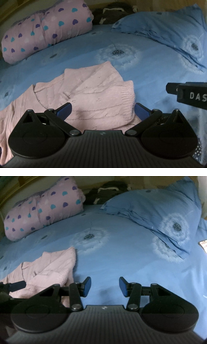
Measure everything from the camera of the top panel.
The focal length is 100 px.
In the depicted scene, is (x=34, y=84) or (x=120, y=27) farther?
(x=120, y=27)

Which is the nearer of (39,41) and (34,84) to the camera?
(34,84)

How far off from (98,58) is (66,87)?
6.38 inches

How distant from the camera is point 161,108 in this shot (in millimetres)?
174

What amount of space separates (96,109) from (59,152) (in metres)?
0.139

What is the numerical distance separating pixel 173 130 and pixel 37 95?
1.114 feet

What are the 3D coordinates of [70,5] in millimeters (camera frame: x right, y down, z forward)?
(-250, -563, 517)

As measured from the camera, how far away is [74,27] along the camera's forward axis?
60.8 cm

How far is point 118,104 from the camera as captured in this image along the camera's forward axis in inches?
6.55

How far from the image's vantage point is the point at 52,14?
20.08 inches

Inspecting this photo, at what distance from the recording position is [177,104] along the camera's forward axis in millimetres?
168

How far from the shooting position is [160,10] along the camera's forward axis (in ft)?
1.693

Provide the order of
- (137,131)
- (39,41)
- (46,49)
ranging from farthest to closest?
(46,49), (39,41), (137,131)

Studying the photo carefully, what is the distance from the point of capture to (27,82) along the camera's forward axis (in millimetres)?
334

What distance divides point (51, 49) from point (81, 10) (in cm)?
35.9

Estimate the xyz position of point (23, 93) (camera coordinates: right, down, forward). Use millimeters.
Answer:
(-299, 46, 266)

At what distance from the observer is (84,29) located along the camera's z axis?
0.665 metres

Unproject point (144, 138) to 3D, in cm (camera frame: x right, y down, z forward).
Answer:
(2.7, 3.7, 5.1)

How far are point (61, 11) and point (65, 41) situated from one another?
0.244m

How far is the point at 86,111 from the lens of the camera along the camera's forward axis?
17.7 centimetres

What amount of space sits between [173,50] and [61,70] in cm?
47.1

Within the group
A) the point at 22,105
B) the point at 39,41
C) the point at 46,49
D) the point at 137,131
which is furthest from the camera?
the point at 46,49

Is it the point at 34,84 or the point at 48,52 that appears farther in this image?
the point at 48,52
